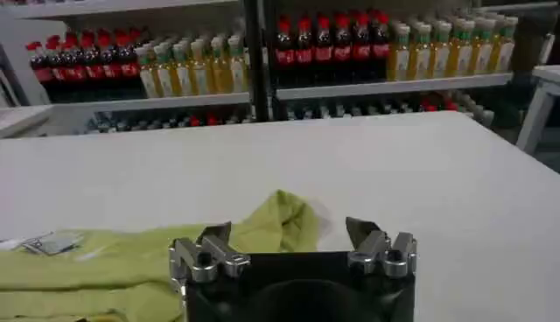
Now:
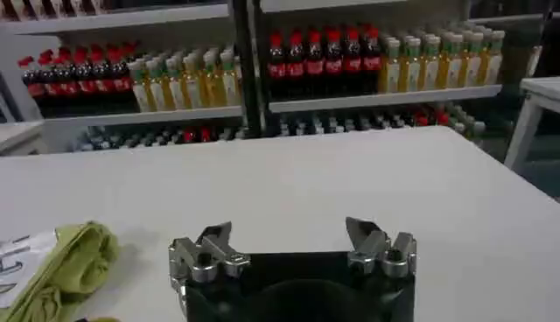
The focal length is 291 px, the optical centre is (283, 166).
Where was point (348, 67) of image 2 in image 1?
[357, 54]
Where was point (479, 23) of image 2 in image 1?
[490, 10]
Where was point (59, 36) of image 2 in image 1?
[66, 21]
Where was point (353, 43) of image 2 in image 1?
[362, 29]
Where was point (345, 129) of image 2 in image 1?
[352, 117]
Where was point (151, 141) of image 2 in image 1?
[158, 127]
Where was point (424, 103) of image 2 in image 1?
[433, 91]
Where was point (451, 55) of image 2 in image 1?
[462, 42]
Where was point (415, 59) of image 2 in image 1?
[425, 46]
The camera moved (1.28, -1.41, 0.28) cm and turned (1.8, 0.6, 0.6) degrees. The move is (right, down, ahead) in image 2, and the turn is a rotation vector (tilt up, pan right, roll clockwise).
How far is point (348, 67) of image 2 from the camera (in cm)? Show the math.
Same point in image 1: (357, 54)
Lens distortion: small
With the camera's turn undone = (357, 54) rotated by (-1.8, -0.6, -0.6) degrees = (352, 64)
Shift in x = 352 - 348 = 4 px, too small to triangulate
Estimated depth: about 108.8 cm
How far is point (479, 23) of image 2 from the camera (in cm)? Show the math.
Same point in image 1: (490, 10)
Lens distortion: small
With the camera's turn undone = (490, 10) rotated by (-1.8, -0.6, -0.6) degrees = (481, 21)
Shift in x = 481 - 479 = 2 px, too small to triangulate
Estimated depth: about 122.3 cm
